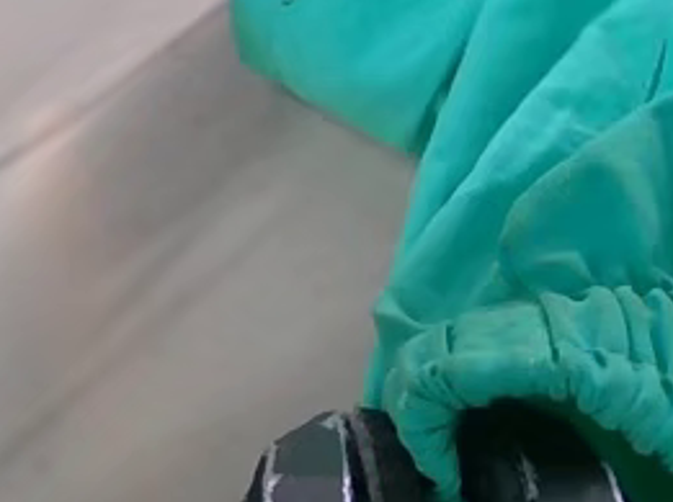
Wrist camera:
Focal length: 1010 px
<question>Do you think point [475, 217] or point [256, 142] is closer to the camera?</question>
<answer>Point [475, 217].</answer>
<question>Which is further off, point [207, 50] or point [202, 346]?</question>
<answer>Point [207, 50].</answer>
<question>If you measured straight from point [475, 217] to point [202, 346] with a ruler, what would you get?</question>
<answer>6.6 inches.</answer>
<question>I'd like the distance from the camera to point [132, 191].</question>
<answer>12.7 inches.</answer>
<question>What's the depth of point [168, 73] in this frame?</question>
<answer>14.3 inches.</answer>
